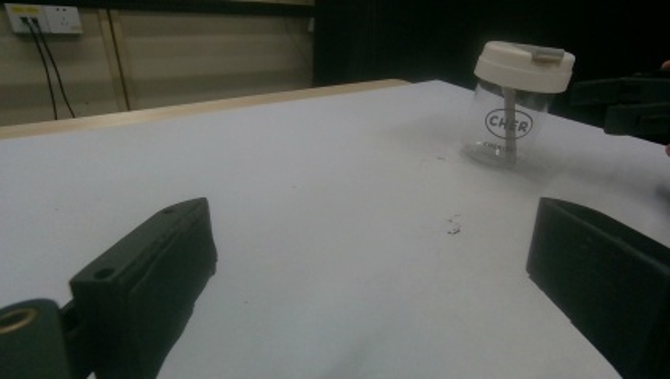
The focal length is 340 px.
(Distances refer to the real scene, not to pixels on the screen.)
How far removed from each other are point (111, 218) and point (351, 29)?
5.057 ft

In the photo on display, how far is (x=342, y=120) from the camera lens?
16.97 inches

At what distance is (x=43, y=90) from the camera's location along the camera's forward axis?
1.158 m

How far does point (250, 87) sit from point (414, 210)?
158.9 cm

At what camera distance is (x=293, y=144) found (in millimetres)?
355

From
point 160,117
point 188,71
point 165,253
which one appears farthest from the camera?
point 188,71

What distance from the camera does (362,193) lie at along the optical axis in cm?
29.1

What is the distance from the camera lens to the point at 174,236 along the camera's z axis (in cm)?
7.0

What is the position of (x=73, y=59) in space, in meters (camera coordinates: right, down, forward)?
(-0.905, -0.452, 1.176)

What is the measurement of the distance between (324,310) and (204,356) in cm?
6.2

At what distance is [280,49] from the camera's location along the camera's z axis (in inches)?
66.93

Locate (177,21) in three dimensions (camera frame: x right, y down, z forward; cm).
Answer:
(-62.2, -66.7, 134.6)

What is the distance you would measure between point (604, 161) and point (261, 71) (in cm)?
155.5

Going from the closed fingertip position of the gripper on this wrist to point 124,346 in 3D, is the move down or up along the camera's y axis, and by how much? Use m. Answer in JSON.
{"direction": "down", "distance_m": 0.019}

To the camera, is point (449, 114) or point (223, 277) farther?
point (449, 114)

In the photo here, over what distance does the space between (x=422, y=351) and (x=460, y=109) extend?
0.437 meters

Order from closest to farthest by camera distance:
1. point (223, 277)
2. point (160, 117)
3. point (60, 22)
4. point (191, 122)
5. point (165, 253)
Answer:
1. point (165, 253)
2. point (223, 277)
3. point (191, 122)
4. point (160, 117)
5. point (60, 22)

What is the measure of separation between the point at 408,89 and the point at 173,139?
0.404 metres

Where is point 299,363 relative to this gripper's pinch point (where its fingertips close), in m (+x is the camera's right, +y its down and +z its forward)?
(-0.026, 0.073, 0.043)

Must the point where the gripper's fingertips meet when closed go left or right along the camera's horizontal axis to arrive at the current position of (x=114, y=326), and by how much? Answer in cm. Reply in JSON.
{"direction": "left", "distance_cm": 4.6}

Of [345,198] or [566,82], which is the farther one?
[566,82]

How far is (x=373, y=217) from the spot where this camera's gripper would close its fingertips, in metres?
0.151

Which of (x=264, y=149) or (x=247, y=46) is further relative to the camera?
(x=247, y=46)

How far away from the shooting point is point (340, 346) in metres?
0.167

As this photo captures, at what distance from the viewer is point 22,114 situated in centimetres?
115.1

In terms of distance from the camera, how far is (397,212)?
0.272m

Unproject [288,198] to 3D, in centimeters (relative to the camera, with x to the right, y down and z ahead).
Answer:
(-3.7, 0.7, 27.2)
